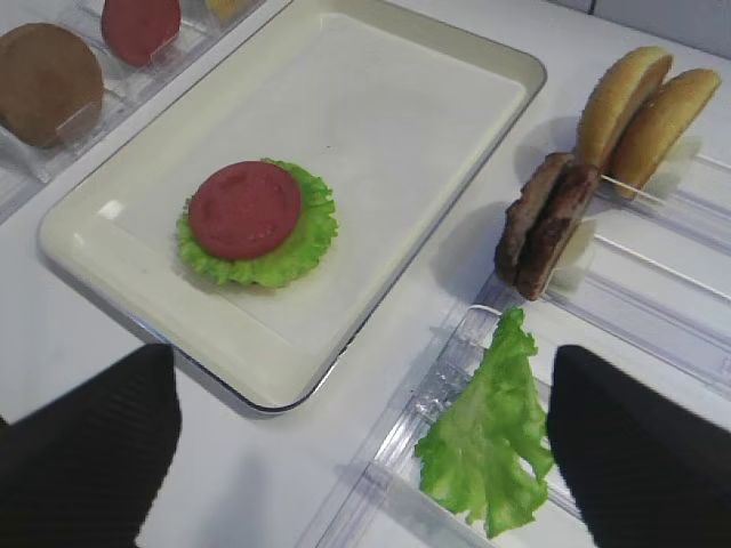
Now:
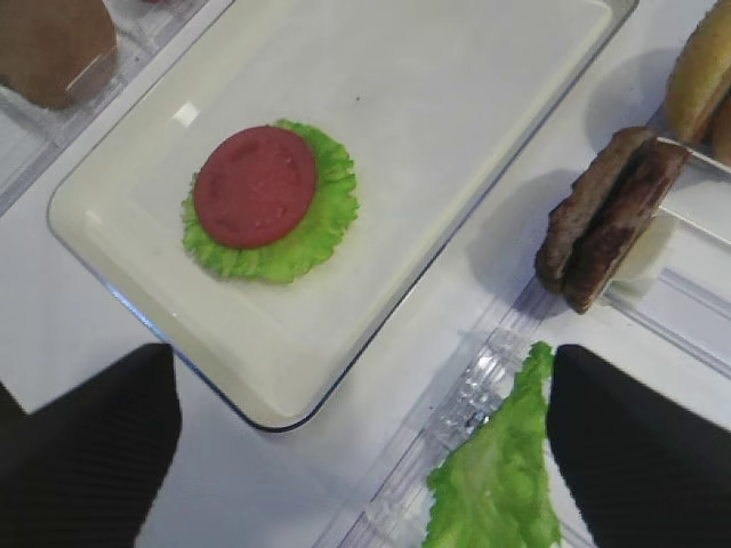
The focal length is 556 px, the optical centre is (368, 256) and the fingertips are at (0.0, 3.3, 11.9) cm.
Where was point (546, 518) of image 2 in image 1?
[535, 417]
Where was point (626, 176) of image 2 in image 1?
[559, 183]
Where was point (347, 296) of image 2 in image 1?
[330, 301]
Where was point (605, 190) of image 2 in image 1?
[545, 192]
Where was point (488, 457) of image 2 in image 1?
[477, 397]
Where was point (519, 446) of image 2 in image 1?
[505, 373]
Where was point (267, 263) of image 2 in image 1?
[259, 271]
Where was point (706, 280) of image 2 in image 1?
[619, 280]
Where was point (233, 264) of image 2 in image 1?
[227, 272]
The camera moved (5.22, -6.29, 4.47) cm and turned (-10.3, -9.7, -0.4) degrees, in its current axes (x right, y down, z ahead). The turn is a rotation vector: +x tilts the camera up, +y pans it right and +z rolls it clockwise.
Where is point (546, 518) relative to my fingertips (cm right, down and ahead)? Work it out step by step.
In image 1: (535, 417)
Lens distortion: small
With the camera's turn undone = (535, 417) rotated by (10.3, 9.7, 0.4) degrees = (635, 321)
Disparity in y = 321 - 518 = -197 px
Pixels from centre = 321 - 256 = 65 px
Depth = (focal length * move down - pixels from centre * move ahead) / disparity = (556 * (-6.29) - 65 * 4.47) / (-197) = (-3497.24 - 290.55) / (-197) = -3787.79 / (-197) = 19.2 cm
Right of the camera = (x - centre x) * depth / focal length = (546 - 368) * 19.2 / 556 = 6.1 cm
Down from the camera = (y - centre y) * depth / focal length = (518 - 256) * 19.2 / 556 = 9.0 cm
From the fingertips = (right, down, depth) - fingertips = (6.1, 9.0, 19.2) - (0.0, 3.3, 11.9) = (6.1, 5.7, 7.3) cm
Would closing now pinch that exact spot? no
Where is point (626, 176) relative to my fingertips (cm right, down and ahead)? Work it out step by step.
In image 1: (559, 183)
Lens distortion: small
With the camera's turn undone = (559, 183) rotated by (10.3, 9.7, 0.4) degrees = (684, 69)
Disparity in y = 69 - 176 = -107 px
Pixels from centre = 69 - 256 = -187 px
Depth = (focal length * move down - pixels from centre * move ahead) / disparity = (556 * (-6.29) - (-187) * 4.47) / (-107) = (-3497.24 - (-835.89)) / (-107) = -2661.35 / (-107) = 24.9 cm
Right of the camera ~ 11.4 cm
Down from the camera ~ -3.6 cm
From the fingertips = (right, down, depth) - fingertips = (11.4, -3.6, 24.9) - (0.0, 3.3, 11.9) = (11.4, -6.9, 13.0) cm
Would closing now pinch that exact spot? no
